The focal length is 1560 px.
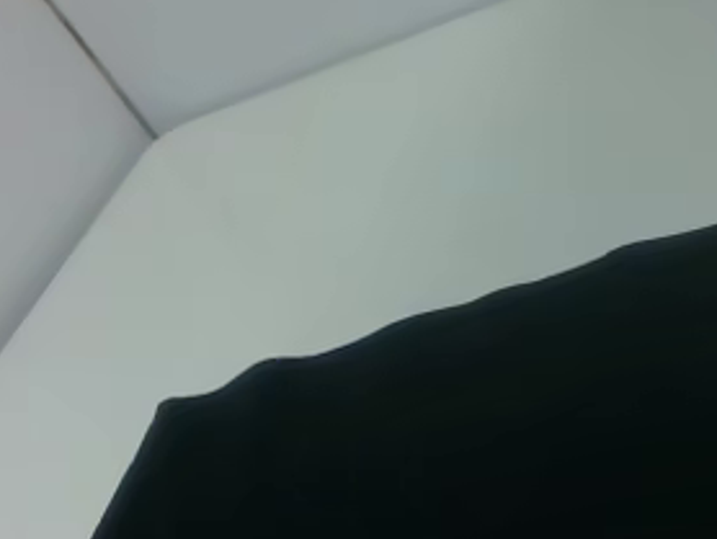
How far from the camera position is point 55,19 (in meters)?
1.150

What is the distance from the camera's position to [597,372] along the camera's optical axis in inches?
24.72

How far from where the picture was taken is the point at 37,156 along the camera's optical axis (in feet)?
3.697

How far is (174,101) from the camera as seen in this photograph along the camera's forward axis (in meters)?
1.177

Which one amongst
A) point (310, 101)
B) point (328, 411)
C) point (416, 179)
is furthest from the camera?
point (310, 101)

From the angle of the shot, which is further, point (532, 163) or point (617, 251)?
point (532, 163)

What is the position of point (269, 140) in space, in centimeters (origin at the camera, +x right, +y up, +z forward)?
(-5.9, 8.6, 106.0)

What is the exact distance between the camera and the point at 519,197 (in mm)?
790

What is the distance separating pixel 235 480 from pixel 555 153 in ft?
0.774

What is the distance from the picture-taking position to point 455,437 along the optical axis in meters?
0.652

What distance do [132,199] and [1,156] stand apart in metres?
0.093

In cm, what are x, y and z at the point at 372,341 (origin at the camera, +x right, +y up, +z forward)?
(0.7, -3.5, 75.8)

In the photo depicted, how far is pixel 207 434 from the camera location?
78.1cm

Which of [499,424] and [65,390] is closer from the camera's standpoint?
[499,424]

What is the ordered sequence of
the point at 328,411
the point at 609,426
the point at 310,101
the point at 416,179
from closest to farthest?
the point at 609,426, the point at 328,411, the point at 416,179, the point at 310,101

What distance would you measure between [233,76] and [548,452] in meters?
0.593

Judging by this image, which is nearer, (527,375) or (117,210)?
(527,375)

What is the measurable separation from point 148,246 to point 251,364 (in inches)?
9.70

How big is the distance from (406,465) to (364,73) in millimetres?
447

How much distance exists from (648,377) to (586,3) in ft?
1.241

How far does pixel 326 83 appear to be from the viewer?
1078 mm

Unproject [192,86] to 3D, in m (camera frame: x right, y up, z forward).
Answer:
(-0.120, 0.132, 1.160)

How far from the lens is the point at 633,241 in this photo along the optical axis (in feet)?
2.278
